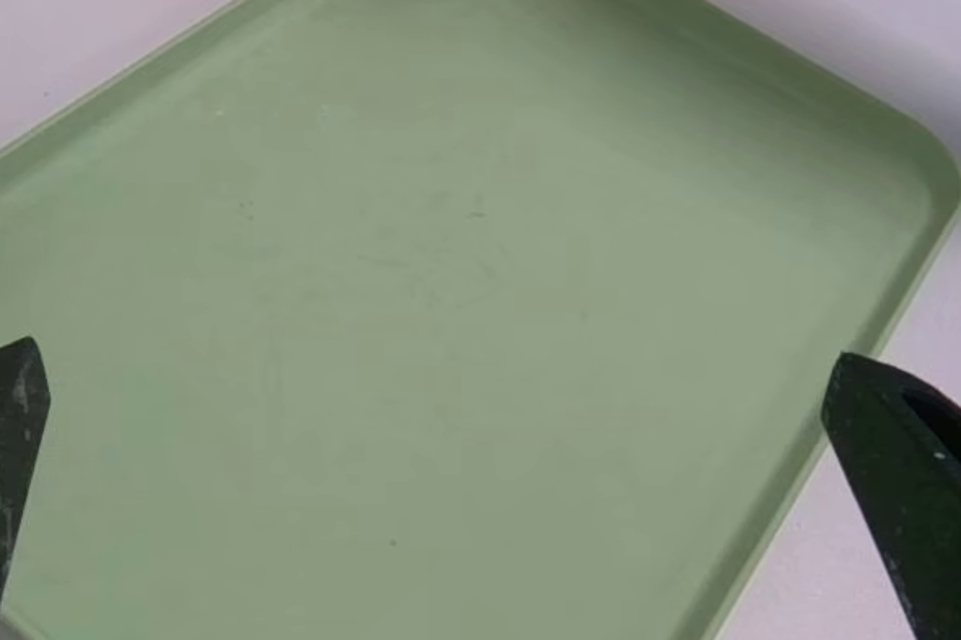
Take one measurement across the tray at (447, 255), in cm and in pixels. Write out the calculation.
Real span ≈ 27.2 cm
Edges: (1, 153), (737, 585)
Apparent span = √((737 − 1)² + (585 − 153)²) = 853 px
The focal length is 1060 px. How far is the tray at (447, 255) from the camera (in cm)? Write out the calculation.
Depth = focal length × real span ÷ apparent span = 1060 × 27.2 ÷ 853 = 33.8 cm
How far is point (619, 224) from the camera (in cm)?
38.6
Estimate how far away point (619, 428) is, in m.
0.337
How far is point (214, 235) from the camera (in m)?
0.356
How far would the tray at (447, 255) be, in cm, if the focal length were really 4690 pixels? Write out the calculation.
Depth = focal length × real span ÷ apparent span = 4690 × 27.2 ÷ 853 = 149.6 cm
